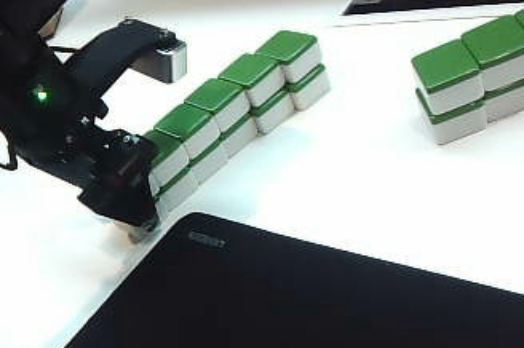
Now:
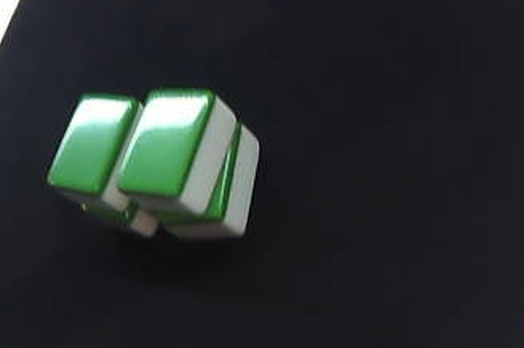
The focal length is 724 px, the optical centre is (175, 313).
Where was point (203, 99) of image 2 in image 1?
out of view
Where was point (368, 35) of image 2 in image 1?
out of view
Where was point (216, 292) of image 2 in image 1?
out of view
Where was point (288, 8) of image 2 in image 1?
out of view
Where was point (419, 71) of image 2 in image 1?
out of view
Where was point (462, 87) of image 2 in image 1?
out of view
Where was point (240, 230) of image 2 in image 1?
out of view
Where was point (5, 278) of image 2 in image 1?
out of view
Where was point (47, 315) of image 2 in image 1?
out of view
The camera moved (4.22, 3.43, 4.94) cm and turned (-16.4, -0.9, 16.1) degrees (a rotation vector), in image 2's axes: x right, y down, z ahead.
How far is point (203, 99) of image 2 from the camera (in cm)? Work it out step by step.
In image 1: out of view, so can't triangulate
Depth ~ 27.5 cm
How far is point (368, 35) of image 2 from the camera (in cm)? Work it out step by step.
In image 1: out of view, so can't triangulate
Depth ~ 29.2 cm
